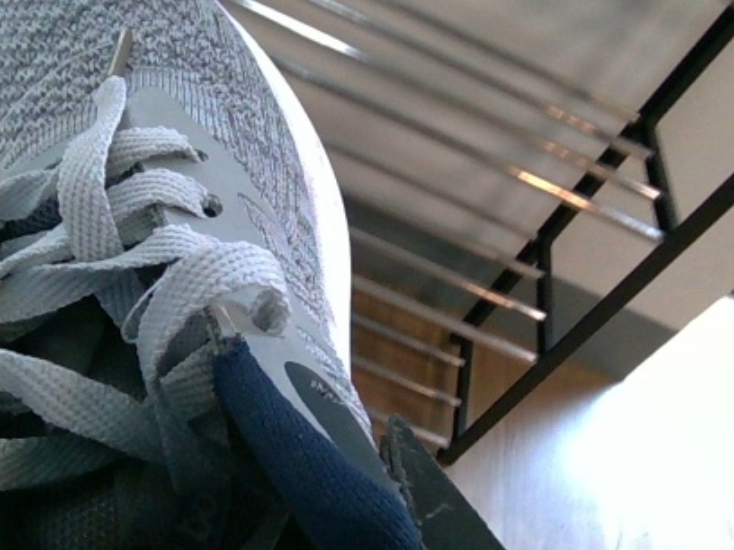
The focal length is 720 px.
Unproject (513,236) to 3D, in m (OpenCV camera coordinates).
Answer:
(0.161, -0.043, 0.806)

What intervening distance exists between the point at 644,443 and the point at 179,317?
3.104 ft

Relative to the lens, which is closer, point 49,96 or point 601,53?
point 49,96

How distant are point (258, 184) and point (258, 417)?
0.239 feet

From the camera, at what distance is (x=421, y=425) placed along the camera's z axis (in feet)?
2.559

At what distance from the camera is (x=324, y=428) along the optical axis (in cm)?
7.5

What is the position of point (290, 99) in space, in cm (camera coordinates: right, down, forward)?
(-1.8, -4.2, 17.0)

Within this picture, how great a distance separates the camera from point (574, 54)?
0.594 m

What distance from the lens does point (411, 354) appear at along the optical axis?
2.749 ft

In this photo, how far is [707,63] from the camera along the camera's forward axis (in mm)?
575

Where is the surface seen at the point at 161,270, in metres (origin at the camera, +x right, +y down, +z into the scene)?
(-0.028, -0.001, 0.095)

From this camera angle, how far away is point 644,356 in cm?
96.0

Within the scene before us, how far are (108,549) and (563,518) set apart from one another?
781mm

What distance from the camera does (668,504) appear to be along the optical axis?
87.3 cm

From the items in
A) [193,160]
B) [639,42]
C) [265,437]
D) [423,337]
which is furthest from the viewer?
[423,337]

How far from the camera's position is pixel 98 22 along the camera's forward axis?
0.156m

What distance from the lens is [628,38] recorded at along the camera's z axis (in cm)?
57.9

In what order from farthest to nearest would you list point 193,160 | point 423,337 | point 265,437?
point 423,337 > point 193,160 > point 265,437

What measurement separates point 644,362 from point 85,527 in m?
0.974

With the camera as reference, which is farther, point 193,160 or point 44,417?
point 193,160

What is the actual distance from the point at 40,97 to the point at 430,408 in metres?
0.695

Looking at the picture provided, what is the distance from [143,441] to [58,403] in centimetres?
1.1
